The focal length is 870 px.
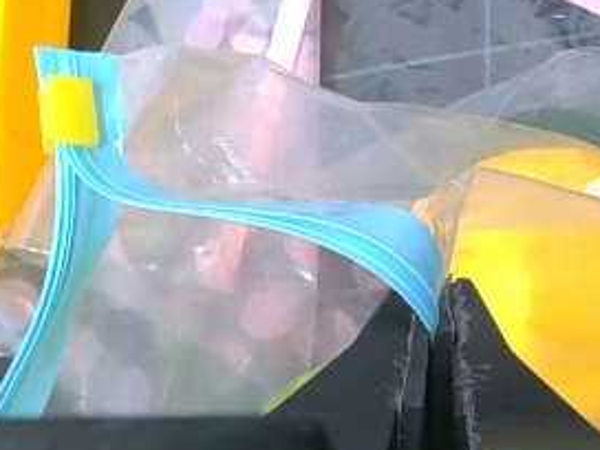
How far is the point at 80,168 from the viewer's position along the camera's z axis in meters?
0.18

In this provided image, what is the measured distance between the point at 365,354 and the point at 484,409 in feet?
0.07

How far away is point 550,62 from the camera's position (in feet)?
1.21

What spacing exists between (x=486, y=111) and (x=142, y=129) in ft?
0.73

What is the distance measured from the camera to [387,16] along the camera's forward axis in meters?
0.42

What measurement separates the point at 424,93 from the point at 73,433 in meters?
0.38

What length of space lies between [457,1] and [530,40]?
44 mm

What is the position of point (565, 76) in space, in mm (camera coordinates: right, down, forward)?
(113, -64, 356)

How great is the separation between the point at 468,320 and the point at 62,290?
104 mm

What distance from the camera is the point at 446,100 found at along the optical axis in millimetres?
394

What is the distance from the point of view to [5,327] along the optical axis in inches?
17.33

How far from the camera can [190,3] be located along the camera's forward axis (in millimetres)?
478

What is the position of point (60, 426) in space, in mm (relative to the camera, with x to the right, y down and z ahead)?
(-9, 8, 37)

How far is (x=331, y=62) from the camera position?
432mm

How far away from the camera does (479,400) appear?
0.291 ft

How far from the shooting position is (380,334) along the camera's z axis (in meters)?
0.11

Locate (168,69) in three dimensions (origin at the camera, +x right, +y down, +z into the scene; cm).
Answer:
(-2.7, -3.3, 19.2)

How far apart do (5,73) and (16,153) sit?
0.04m
